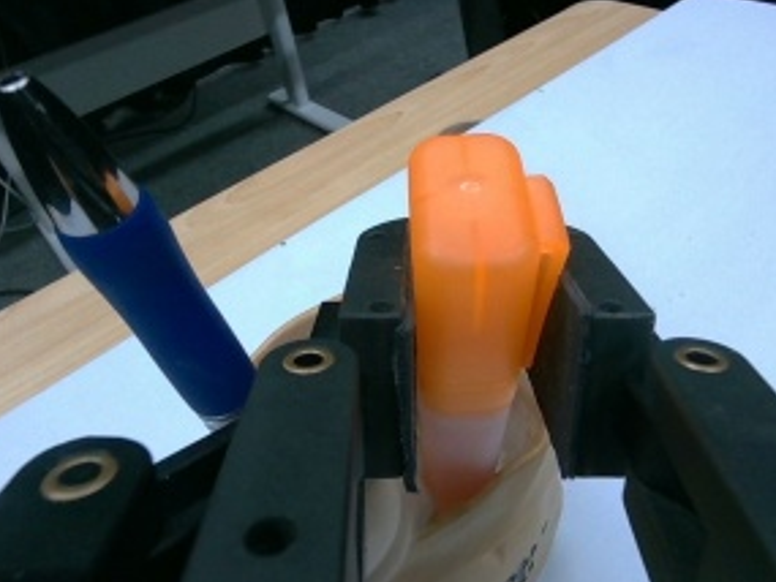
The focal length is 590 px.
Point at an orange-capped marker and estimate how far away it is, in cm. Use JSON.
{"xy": [469, 284], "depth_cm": 8.3}
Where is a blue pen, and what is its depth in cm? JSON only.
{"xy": [159, 300], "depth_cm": 7.5}
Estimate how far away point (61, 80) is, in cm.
136.6
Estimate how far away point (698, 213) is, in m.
0.28
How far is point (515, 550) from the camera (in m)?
0.12
